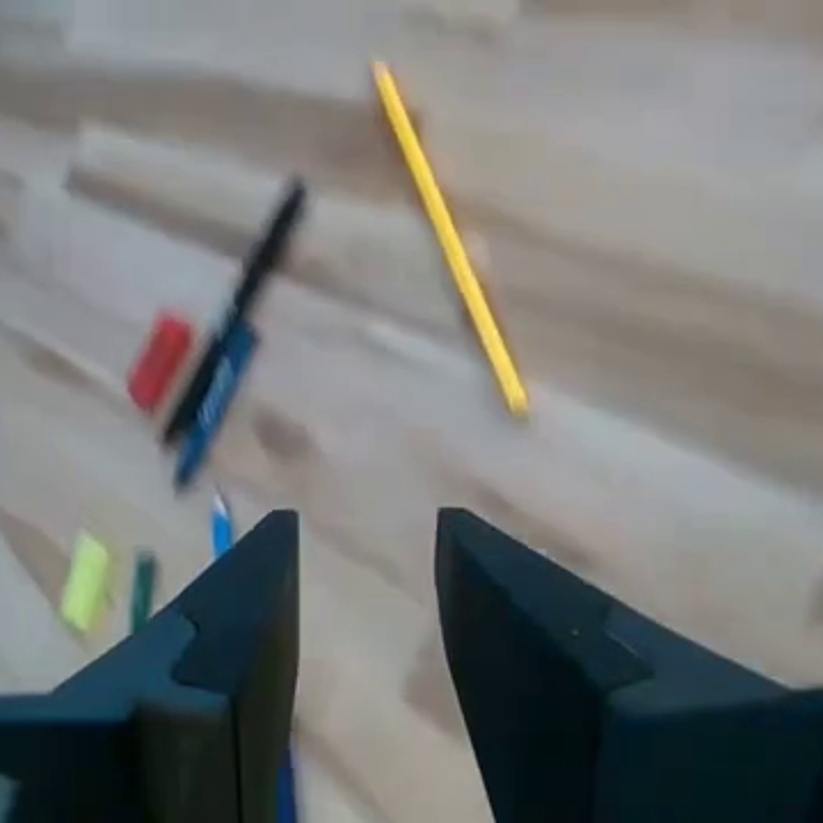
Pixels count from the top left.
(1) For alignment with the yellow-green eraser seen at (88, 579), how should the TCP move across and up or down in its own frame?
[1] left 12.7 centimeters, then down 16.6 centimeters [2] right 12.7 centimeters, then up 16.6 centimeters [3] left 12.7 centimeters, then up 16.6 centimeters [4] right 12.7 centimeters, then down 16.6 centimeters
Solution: [1] left 12.7 centimeters, then down 16.6 centimeters
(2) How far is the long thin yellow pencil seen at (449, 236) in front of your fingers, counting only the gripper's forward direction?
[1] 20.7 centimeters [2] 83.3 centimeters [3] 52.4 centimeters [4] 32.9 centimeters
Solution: [1] 20.7 centimeters
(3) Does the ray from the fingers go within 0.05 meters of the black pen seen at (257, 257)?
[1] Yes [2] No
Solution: [1] Yes
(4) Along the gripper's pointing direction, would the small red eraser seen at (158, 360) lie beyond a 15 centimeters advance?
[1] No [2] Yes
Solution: [2] Yes
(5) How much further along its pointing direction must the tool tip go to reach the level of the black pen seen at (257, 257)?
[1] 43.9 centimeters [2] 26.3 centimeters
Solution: [2] 26.3 centimeters
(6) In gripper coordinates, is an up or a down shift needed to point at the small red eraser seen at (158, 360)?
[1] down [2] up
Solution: [1] down
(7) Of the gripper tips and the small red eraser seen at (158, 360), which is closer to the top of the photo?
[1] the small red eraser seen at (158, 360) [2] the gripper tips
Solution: [1] the small red eraser seen at (158, 360)
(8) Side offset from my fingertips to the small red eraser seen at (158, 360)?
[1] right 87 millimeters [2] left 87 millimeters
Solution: [2] left 87 millimeters
